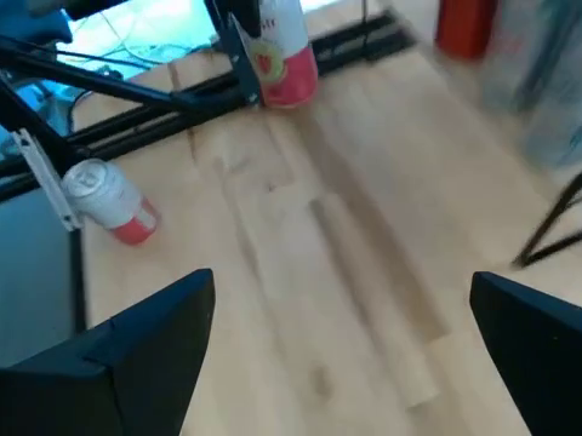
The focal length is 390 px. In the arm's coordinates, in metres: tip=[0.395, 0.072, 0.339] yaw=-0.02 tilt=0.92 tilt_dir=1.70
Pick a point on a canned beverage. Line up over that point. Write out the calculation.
Canned beverage: at (107, 198)
Going straight down, the gripper lands at: (391, 408)
Offset right in the image ≈ -0.303 m
Offset up in the image ≈ 0.217 m
Image right, in the arm's axes = (cos(yaw), sin(yaw)) = (cos(-0.02), sin(-0.02)) = (1.000, -0.020)
Image up, in the arm's axes = (-sin(yaw), cos(yaw)) = (0.020, 1.000)
Move = offset right × image right + offset up × image up = -0.303 × (1.000, -0.020) + 0.217 × (0.020, 1.000) = (-0.299, 0.223) m
Goal = tip + move = (0.395, 0.072) + (-0.299, 0.223) = (0.096, 0.295) m
Distance to move = √((-0.299)² + 0.223²) = 0.373 m
Lined up already (within 0.02 m)? 0.373 ≥ 0.02, so no
